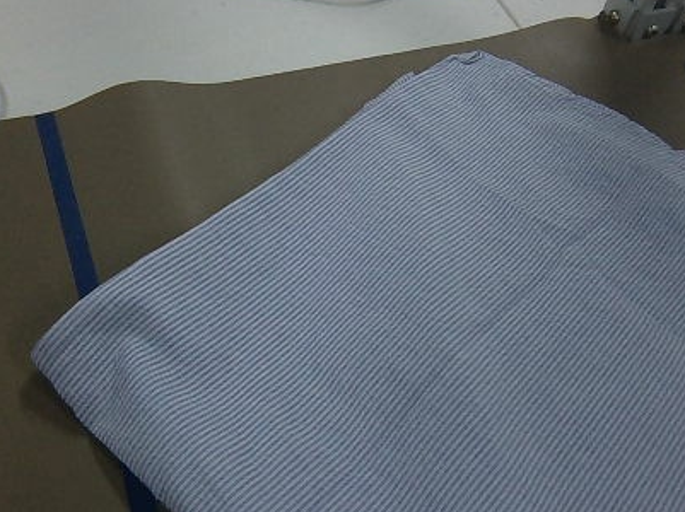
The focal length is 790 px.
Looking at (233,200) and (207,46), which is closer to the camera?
(233,200)

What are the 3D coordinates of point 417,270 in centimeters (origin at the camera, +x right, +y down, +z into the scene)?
(3.8, 0.7, 39.9)

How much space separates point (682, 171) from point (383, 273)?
200mm

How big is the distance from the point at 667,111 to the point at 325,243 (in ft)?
0.801

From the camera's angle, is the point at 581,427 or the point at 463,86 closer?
the point at 581,427

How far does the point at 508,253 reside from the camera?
413 millimetres

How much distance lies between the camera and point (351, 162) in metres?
0.434

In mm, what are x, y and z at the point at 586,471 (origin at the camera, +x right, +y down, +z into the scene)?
(107, 94, 347)

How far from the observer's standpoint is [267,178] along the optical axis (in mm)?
426

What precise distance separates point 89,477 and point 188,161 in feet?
0.579

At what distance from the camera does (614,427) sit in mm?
361

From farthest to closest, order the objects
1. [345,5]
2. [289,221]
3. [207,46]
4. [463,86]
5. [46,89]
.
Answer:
[345,5] → [207,46] → [46,89] → [463,86] → [289,221]

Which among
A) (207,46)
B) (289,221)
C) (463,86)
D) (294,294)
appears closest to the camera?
(294,294)

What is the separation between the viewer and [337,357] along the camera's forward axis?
0.362m

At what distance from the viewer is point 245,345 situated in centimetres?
36.4

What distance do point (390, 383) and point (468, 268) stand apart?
8.0cm

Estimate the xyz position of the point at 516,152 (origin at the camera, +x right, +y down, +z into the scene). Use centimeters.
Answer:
(10.0, -5.9, 45.8)

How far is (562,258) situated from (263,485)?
0.197 m

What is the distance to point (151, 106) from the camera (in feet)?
1.451

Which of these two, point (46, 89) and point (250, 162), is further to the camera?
point (46, 89)

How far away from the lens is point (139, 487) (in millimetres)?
319

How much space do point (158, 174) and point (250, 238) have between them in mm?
63

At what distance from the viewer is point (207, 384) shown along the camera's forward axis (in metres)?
0.349
